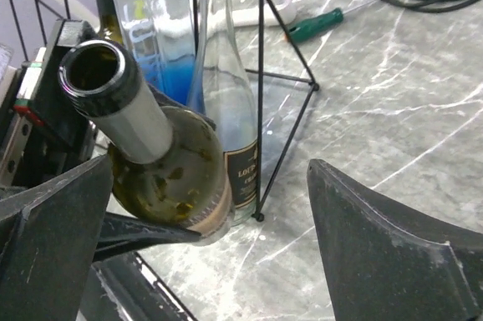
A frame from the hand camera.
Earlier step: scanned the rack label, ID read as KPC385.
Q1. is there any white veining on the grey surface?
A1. Yes, white veins run across the grey surface.

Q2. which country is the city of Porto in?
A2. Portugal

Q3. How far to the side of the end effector does the point at (313, 24) lie? (Unit: centimeters) A rough figure will do. Don't use digits.
A3. Right by fourteen centimetres

Q4. Which side of the fingers is the point at (155, 21) on, and how far over? (Unit: centimeters) A rough figure will do. Don't use digits.
A4. Left by seven centimetres

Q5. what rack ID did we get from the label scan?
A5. The rack ID was KPC385.

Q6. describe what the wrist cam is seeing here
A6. Two dark gripper fingers are in front of glass bottles in a black wire rack on a grey marbled surface, with a dark-necked bottle by the left finger.

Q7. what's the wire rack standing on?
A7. a grey marble-look surface

Q8. lateral delta fingertips to the point at (173, 166)
(Unit: centimeters) A rough figure will do. Don't use digits.
A8. Left by two centimetres

